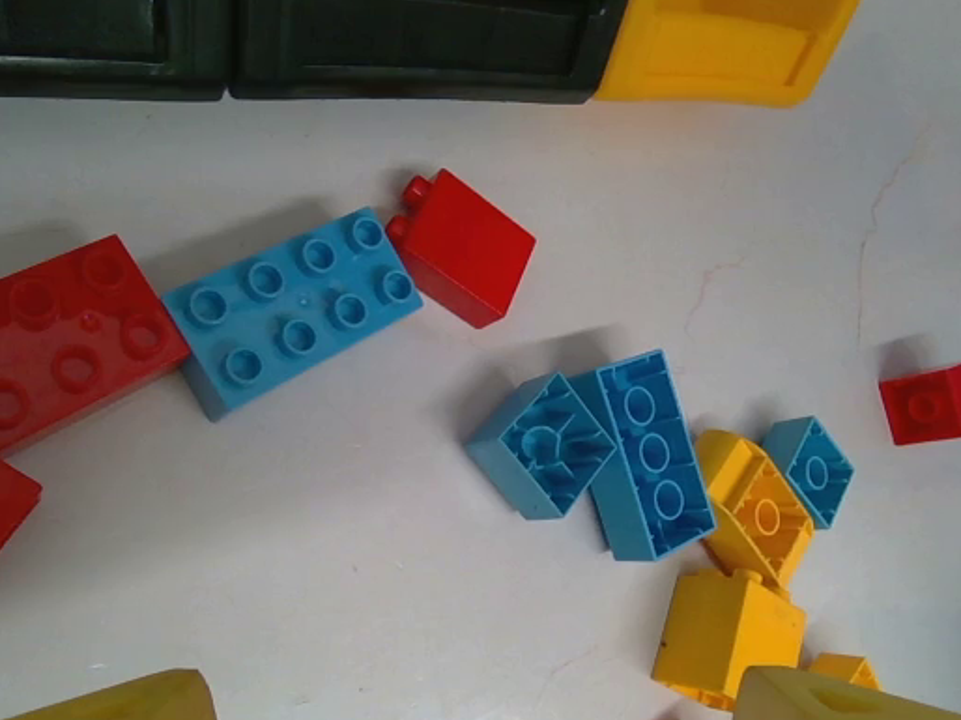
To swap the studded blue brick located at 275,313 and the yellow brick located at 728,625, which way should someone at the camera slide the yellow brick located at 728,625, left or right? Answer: Left.
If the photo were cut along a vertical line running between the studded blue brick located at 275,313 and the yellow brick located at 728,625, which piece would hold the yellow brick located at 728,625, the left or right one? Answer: Right.
